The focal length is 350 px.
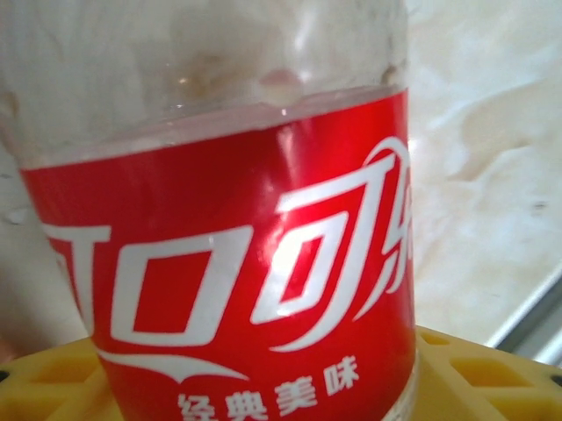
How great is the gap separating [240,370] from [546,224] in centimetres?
15.8

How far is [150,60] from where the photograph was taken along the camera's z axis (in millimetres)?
61

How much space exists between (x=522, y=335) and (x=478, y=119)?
111 mm

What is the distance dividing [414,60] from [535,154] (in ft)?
0.218

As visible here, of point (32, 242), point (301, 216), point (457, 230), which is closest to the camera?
point (301, 216)

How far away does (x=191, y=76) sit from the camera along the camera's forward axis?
0.061 metres

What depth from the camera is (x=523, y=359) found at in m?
0.070

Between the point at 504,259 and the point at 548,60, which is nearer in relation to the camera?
the point at 548,60

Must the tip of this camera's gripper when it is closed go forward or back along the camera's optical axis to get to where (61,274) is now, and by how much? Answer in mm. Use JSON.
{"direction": "forward", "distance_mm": 32}

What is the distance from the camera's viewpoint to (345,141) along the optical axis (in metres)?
0.054

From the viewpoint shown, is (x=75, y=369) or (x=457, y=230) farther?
(x=457, y=230)

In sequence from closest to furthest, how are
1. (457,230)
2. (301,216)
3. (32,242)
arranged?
(301,216)
(32,242)
(457,230)

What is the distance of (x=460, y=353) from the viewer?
73 mm

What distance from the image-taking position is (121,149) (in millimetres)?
51

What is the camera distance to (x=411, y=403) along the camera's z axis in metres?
0.068

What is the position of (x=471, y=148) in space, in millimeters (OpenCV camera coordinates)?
(77, -26, 135)

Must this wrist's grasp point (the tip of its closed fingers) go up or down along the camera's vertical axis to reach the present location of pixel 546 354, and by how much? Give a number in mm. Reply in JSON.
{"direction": "down", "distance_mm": 36}

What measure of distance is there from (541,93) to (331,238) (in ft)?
0.437

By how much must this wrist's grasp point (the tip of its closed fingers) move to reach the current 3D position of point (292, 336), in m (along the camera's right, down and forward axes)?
(0.002, -0.015, -0.039)

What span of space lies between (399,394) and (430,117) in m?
0.102

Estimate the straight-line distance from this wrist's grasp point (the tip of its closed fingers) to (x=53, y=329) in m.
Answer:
0.094

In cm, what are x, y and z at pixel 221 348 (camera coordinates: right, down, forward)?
(-0.8, 2.1, 5.4)

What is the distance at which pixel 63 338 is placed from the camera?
0.132m

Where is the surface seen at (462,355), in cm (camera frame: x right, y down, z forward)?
(3.9, 3.0, 7.1)

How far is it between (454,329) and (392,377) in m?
0.113

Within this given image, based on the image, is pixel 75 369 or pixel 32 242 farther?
pixel 32 242

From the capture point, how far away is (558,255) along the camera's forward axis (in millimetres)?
155
